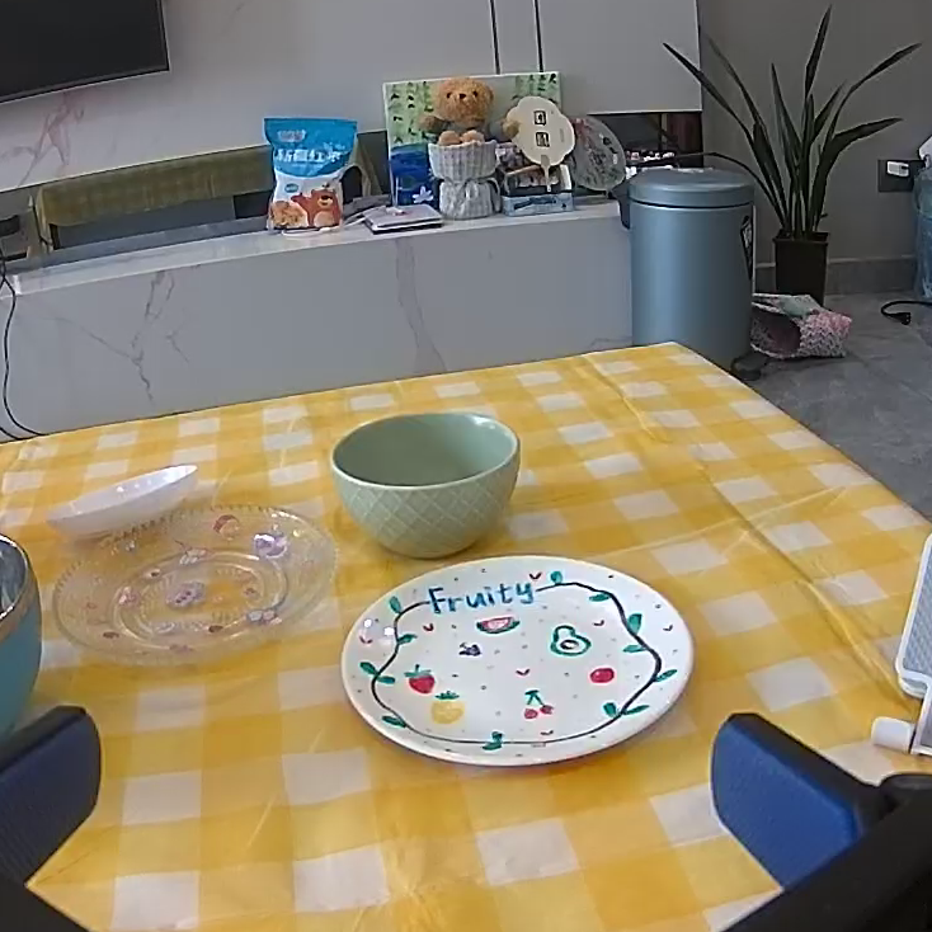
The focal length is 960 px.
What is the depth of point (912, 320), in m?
2.062
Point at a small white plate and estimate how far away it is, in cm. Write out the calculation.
Location: (153, 499)
Edges: (59, 529), (196, 478)
Size in the image = √((196 - 59)² + (529 - 478)²) = 146 px
Physical size ≈ 8.5 cm
Depth = focal length · physical size / size in the image = 960 · 8.5 / 146 = 55.9 cm
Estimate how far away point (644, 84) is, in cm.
200.2
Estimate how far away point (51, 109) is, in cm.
183.2
